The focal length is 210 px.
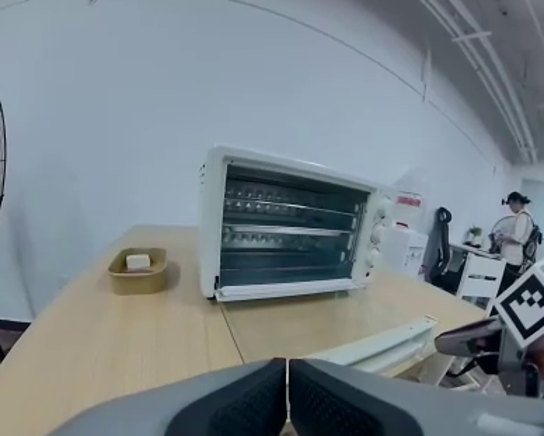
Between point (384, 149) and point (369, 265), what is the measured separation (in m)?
1.451

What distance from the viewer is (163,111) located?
1008mm

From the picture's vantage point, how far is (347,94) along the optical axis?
4.536 feet

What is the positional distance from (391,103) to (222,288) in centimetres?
193.5

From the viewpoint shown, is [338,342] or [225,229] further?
[225,229]

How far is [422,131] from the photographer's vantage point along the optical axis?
5.679 feet

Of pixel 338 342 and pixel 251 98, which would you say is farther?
pixel 251 98

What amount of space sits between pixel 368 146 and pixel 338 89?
0.463 meters

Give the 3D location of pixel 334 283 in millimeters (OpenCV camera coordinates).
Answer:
(142, 148, 450)

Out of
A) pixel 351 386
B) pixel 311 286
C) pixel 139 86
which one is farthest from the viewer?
pixel 139 86

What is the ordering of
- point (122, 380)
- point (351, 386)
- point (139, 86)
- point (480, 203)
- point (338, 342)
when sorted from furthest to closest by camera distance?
1. point (480, 203)
2. point (139, 86)
3. point (338, 342)
4. point (122, 380)
5. point (351, 386)

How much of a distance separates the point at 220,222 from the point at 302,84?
50.30 inches

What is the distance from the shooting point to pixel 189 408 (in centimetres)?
5.3

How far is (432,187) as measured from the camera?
1896mm

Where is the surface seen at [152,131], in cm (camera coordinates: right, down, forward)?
(-60.3, -45.6, 100.0)

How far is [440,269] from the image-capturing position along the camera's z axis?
6.047ft

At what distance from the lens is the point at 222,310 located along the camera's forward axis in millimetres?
347

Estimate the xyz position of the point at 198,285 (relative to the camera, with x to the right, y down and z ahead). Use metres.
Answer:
(-0.161, 0.141, 0.428)

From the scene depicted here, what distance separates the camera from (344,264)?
1.621ft

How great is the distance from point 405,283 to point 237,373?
682 millimetres

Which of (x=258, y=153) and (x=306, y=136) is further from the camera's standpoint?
(x=306, y=136)

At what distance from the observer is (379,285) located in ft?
1.785

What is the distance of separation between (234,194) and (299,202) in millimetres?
128
